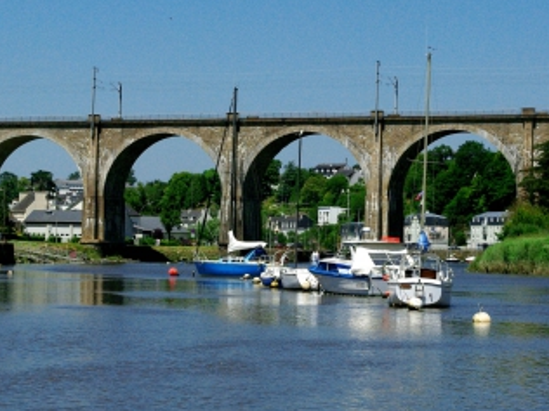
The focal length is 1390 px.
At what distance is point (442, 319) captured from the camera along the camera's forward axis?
4061 centimetres

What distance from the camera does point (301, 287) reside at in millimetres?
58113

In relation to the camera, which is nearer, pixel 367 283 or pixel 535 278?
pixel 367 283

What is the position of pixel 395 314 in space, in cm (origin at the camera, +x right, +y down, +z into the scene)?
(373, 338, 4280)

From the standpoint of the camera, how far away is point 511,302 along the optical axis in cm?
4976

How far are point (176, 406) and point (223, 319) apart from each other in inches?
776

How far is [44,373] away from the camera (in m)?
24.6

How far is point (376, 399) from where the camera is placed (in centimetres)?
2163

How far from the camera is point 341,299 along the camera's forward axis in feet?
170

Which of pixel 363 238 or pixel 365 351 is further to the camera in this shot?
pixel 363 238

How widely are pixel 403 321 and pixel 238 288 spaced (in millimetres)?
22805

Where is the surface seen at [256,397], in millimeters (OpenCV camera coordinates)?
(-281, 2995, 21629)

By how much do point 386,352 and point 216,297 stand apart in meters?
24.3

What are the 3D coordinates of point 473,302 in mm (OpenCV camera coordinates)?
(7133, 3490, 49644)

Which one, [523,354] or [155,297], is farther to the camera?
[155,297]

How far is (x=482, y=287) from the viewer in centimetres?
6299

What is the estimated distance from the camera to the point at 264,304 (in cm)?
4865

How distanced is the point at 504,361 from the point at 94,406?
10512 mm

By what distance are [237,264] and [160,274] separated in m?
7.22

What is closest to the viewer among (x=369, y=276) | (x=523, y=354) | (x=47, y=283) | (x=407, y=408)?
(x=407, y=408)

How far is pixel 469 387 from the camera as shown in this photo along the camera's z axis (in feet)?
76.9

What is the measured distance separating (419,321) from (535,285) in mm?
25892

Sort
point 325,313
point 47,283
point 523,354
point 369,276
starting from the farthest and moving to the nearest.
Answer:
point 47,283 > point 369,276 > point 325,313 > point 523,354
